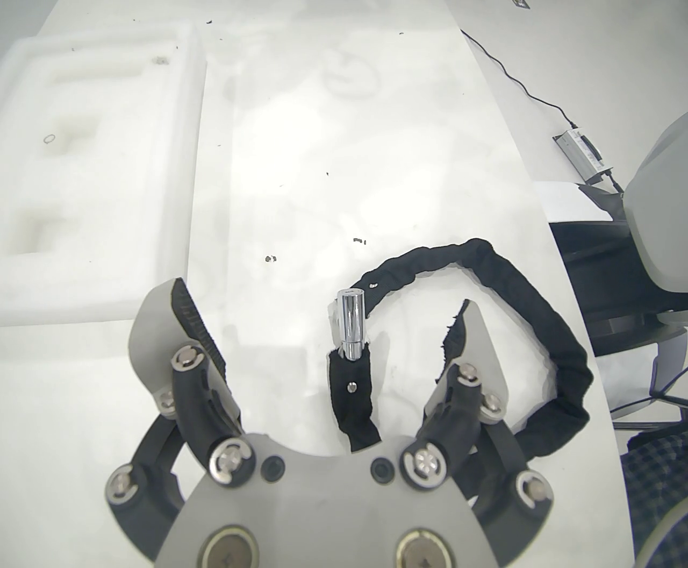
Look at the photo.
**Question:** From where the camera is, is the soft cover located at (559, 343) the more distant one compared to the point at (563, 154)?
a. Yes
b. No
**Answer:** b. No

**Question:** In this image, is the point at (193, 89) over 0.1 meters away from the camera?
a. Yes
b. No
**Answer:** a. Yes

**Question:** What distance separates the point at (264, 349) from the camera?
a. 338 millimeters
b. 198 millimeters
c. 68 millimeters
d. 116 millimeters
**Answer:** b. 198 millimeters

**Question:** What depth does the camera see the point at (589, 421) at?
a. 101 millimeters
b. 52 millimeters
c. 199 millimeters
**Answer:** c. 199 millimeters

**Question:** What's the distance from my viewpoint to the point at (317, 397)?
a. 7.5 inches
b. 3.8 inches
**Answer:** a. 7.5 inches

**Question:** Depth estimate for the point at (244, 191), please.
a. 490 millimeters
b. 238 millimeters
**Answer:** b. 238 millimeters

